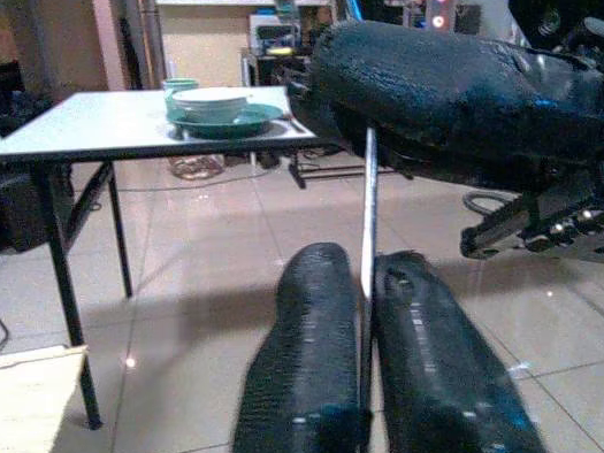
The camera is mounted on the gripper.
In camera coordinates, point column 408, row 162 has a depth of 11cm.
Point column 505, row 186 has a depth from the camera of 12cm.
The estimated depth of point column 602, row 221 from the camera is 10cm.
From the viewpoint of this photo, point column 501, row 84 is 9cm away.
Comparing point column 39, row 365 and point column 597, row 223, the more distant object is point column 39, row 365.
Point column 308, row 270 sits 9cm from the camera.
